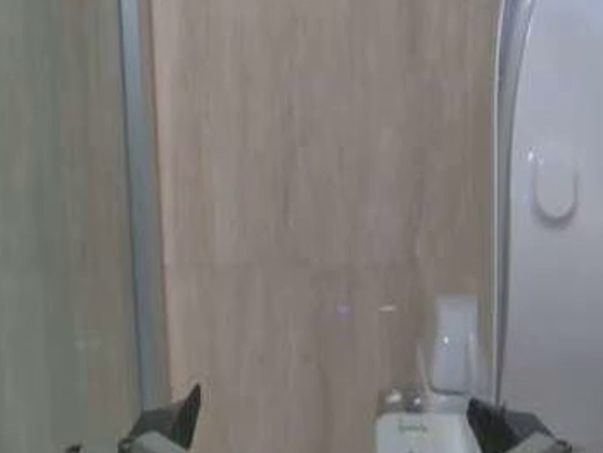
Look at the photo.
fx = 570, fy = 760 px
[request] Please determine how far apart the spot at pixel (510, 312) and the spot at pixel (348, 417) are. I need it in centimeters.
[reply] 40.0 centimeters
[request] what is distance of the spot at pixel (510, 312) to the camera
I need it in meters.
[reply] 0.394 meters
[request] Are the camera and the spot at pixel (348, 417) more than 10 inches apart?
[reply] Yep
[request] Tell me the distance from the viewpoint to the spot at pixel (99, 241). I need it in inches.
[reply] 28.6 inches
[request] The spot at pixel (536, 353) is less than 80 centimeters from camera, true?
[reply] Yep
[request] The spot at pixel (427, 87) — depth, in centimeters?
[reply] 73.4 centimeters
